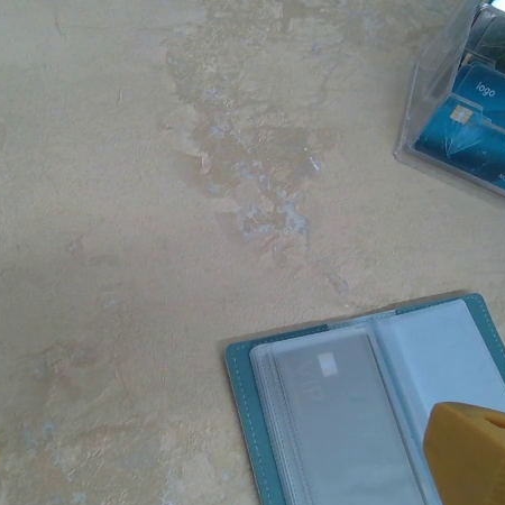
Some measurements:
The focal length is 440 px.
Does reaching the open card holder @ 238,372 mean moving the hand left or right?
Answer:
Right.
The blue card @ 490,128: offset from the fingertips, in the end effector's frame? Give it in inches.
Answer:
Right by 7.0 in, then up by 1.2 in, then forward by 8.3 in.
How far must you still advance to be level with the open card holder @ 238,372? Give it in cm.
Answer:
Around 10.1 cm.
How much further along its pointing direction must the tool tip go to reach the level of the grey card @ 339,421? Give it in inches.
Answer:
Around 3.3 in.
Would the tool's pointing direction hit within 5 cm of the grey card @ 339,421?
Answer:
No.
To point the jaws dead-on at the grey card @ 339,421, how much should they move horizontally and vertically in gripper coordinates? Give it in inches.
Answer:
Right by 2.6 in, then down by 3.3 in.
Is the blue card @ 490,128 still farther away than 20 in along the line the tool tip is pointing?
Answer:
No.
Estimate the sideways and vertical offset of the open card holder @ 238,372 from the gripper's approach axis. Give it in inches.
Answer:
Right by 0.7 in, then down by 2.7 in.
